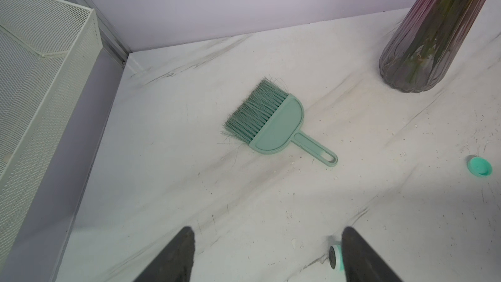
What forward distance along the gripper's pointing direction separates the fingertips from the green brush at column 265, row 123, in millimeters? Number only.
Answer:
268
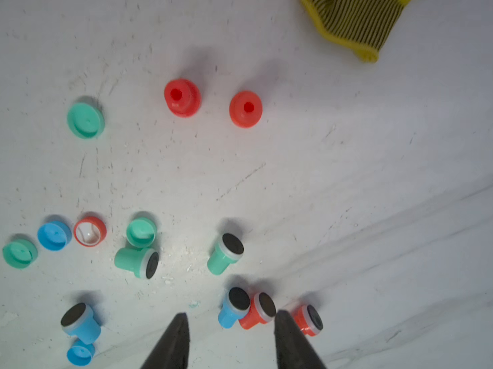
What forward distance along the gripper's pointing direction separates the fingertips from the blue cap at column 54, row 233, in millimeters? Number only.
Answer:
112
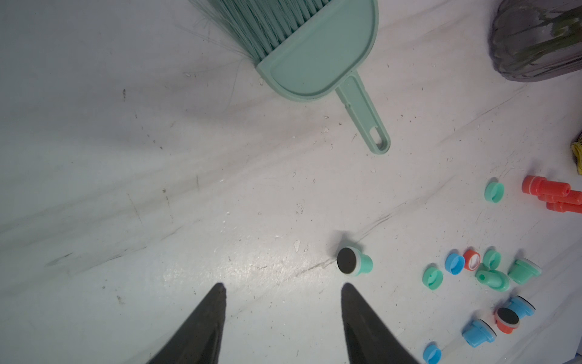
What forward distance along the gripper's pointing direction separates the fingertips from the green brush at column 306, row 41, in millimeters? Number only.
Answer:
131
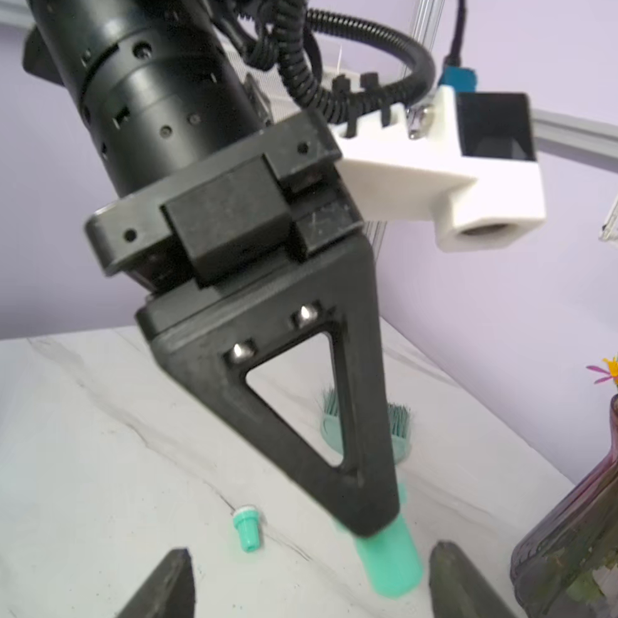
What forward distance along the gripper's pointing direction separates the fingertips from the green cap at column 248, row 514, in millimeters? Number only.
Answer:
236
